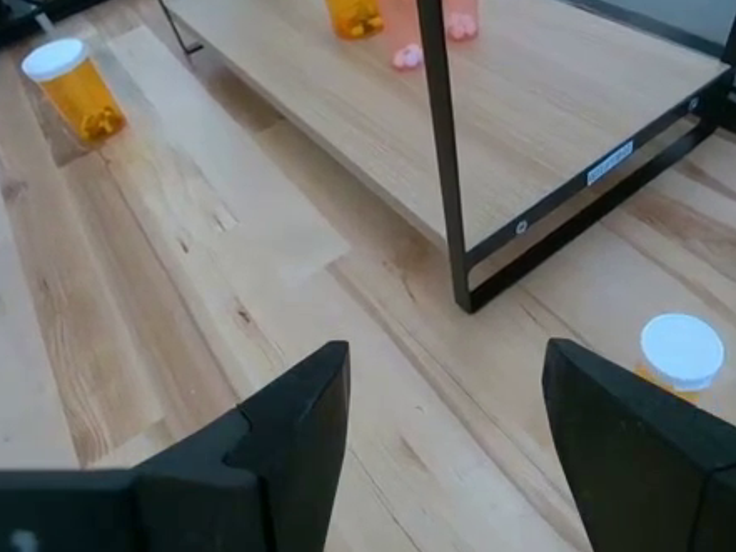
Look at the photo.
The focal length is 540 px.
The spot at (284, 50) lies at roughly 390 millimetres from the camera.
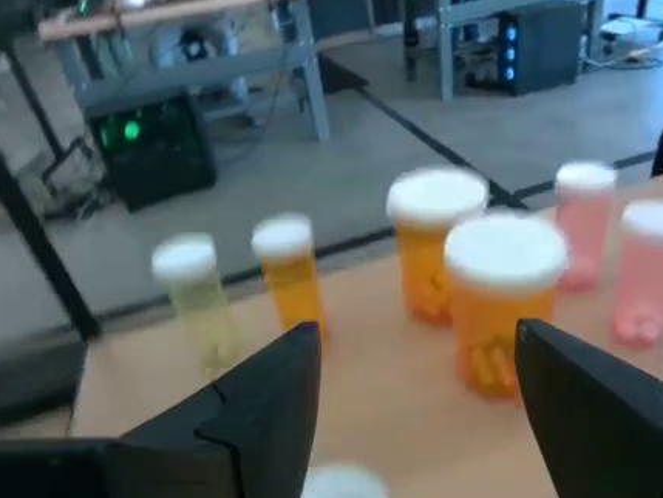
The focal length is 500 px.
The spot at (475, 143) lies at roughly 2623 millimetres from the camera.
